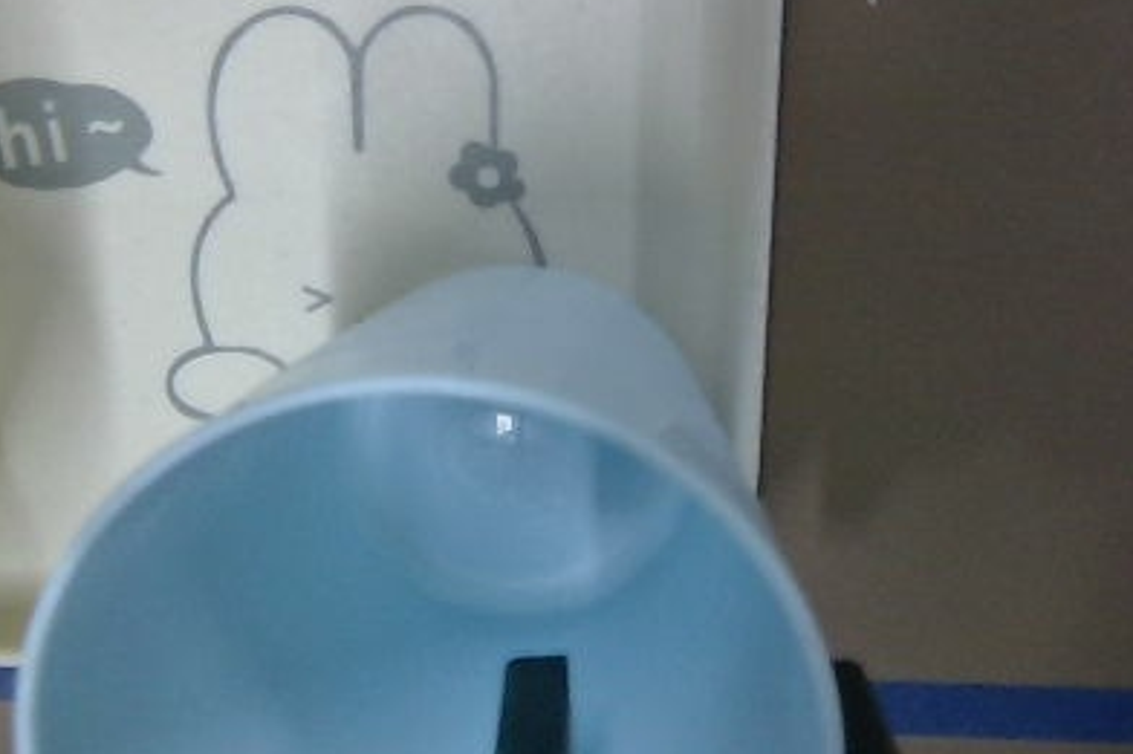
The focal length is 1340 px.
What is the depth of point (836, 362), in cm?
20.4
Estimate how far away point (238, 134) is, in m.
0.20
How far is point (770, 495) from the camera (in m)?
0.21
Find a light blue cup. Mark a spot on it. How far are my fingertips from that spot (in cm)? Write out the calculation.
Where the fingertips would meet: pixel (700, 740), depth ~ 16.0 cm
Light blue cup: pixel (484, 483), depth ~ 20.4 cm
Forward = object depth - fingertip depth = 20.4 - 16.0 = 4.4 cm
Right of the fingertips ~ -3.0 cm
Down from the fingertips ~ -2.3 cm
Straight-line distance = sqrt(forward**2 + right**2 + down**2) = sqrt(4.4**2 + (-3.0)**2 + (-2.3)**2) = 5.8 cm
